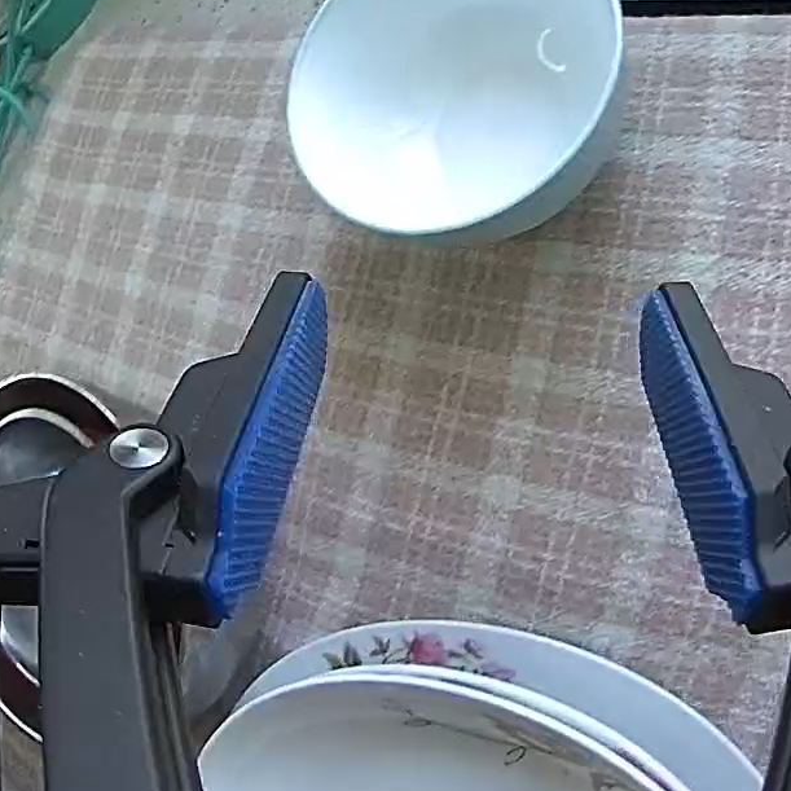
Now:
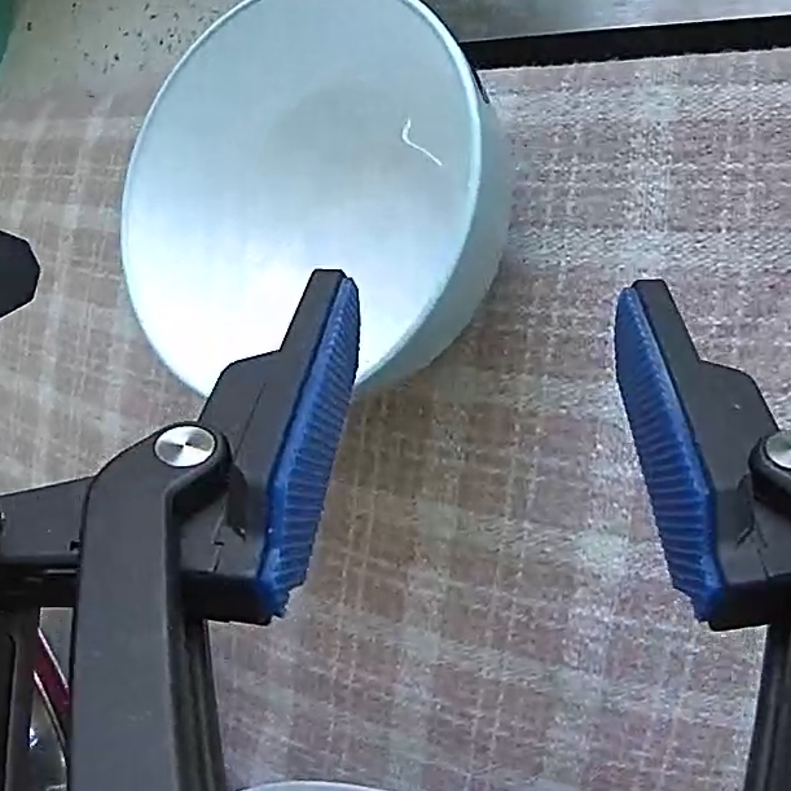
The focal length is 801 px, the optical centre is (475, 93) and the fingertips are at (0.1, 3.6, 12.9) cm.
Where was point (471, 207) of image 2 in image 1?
[603, 102]
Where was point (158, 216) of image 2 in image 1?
[323, 93]
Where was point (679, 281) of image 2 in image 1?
[745, 179]
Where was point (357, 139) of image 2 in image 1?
[506, 46]
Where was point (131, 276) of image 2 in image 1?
[267, 159]
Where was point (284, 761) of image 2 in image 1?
[342, 626]
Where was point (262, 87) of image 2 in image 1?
out of view
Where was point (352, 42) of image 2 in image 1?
out of view
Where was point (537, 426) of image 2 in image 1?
[624, 290]
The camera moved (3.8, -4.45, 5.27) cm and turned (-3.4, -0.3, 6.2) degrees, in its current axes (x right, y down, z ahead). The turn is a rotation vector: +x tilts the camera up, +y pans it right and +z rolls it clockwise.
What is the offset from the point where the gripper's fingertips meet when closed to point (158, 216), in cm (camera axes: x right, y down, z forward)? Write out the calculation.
Same point in image 1: (323, 93)
Lens distortion: too large to triangulate
Depth by eye ≈ 20.8 cm
Right of the camera ≈ -8.8 cm
Down from the camera ≈ 3.4 cm
From the fingertips = (right, down, depth) - fingertips = (-8.8, 3.4, 20.8) - (0.1, 3.6, 12.9) = (-8.9, -0.2, 7.9) cm
Between the fingers? no
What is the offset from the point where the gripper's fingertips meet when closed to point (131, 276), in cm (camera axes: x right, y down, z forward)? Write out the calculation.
Same point in image 1: (267, 159)
Lens distortion: too large to triangulate
Depth by eye ≈ 19.6 cm
Right of the camera ≈ -9.2 cm
Down from the camera ≈ 4.9 cm
From the fingertips = (right, down, depth) - fingertips = (-9.2, 4.9, 19.6) - (0.1, 3.6, 12.9) = (-9.3, 1.3, 6.7) cm
Between the fingers? no
